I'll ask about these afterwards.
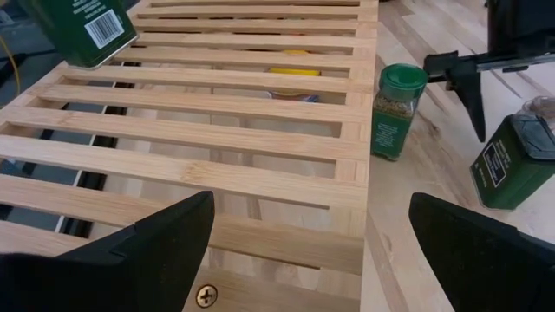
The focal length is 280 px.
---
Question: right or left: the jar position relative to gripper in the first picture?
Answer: right

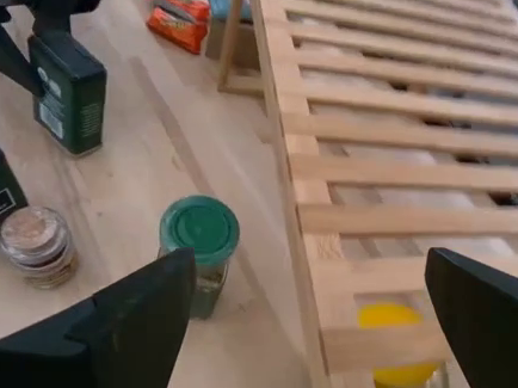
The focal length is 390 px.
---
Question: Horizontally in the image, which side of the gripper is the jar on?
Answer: left

